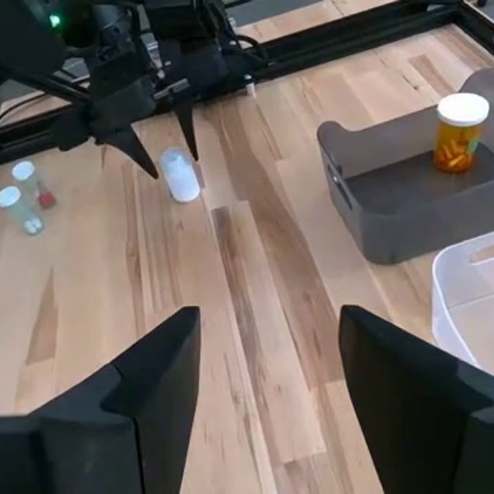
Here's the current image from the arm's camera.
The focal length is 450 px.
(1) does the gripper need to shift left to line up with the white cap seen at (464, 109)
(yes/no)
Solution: No.
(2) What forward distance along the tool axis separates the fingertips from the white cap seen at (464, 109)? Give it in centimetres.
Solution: It's 35.1 cm.
